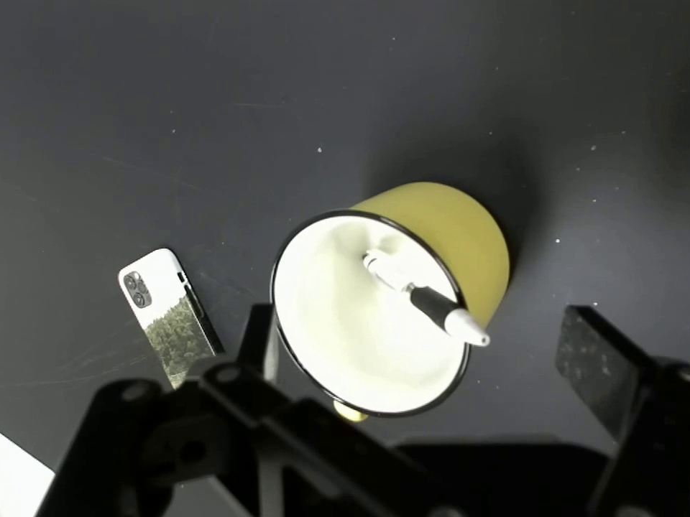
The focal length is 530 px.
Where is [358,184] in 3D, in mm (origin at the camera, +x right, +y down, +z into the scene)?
(8, -43, 310)

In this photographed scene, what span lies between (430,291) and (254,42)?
0.20 metres

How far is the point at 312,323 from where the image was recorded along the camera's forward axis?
247 millimetres

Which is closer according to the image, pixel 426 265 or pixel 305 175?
pixel 426 265

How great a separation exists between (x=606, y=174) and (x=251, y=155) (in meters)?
0.21

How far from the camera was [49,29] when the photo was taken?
0.40 metres

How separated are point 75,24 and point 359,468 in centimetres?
42.1

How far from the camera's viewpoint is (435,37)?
262 millimetres

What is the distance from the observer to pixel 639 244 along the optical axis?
24.9 cm

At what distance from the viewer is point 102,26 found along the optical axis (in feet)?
1.22

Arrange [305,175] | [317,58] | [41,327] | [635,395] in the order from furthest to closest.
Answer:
[41,327]
[305,175]
[317,58]
[635,395]

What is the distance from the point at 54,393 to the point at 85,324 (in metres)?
0.15

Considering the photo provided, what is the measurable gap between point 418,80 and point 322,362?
151 millimetres

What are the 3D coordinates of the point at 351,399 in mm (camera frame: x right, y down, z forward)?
(3, 65, 243)

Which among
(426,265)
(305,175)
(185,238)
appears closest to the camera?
(426,265)

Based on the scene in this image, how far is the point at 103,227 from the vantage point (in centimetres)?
45.2

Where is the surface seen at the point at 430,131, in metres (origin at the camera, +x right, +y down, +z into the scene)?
(0.044, -0.067, 0.279)

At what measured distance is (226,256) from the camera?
385mm

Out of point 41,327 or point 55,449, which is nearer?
point 41,327

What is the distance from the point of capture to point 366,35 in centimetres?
27.9

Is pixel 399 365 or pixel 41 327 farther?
pixel 41 327

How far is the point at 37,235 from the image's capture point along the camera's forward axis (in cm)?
51.2

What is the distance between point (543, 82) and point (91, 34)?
319 millimetres
